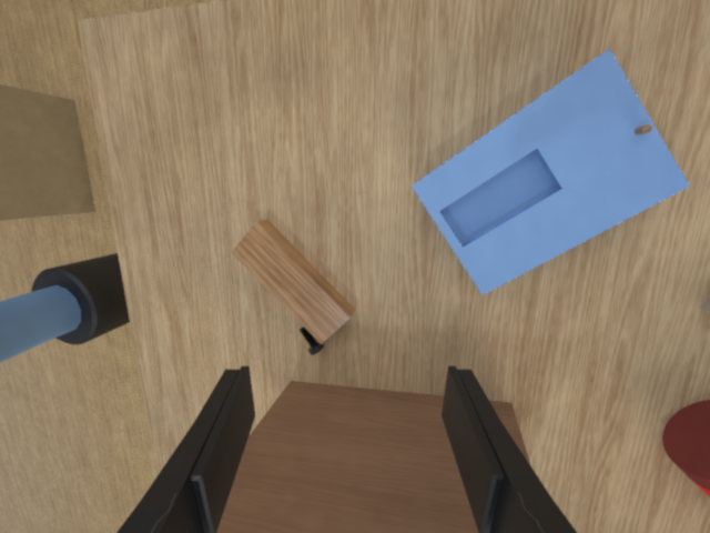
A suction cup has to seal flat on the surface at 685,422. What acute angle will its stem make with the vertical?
roughly 90 deg
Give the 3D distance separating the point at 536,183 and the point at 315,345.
roughly 22 cm
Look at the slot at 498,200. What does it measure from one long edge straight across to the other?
roughly 3 cm
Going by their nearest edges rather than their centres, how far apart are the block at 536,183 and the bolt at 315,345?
roughly 15 cm
